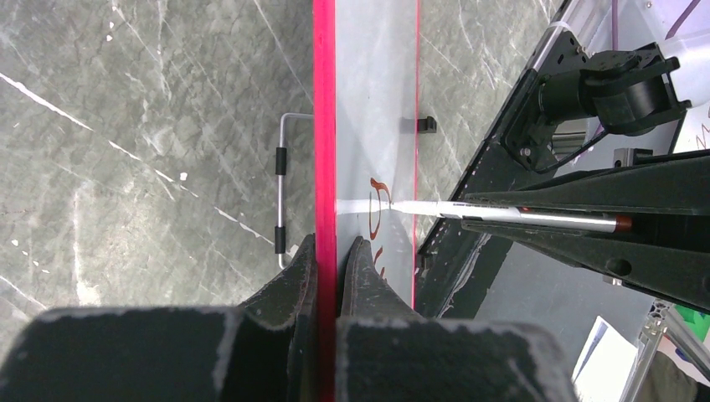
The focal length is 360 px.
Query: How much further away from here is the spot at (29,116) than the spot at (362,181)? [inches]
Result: 4.7 inches
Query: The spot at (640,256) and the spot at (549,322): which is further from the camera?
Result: the spot at (549,322)
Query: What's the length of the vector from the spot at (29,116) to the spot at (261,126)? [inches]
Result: 6.8 inches
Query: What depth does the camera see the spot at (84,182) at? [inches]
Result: 11.3 inches
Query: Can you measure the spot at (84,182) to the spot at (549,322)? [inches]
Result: 23.7 inches
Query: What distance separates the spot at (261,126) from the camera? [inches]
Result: 13.5 inches
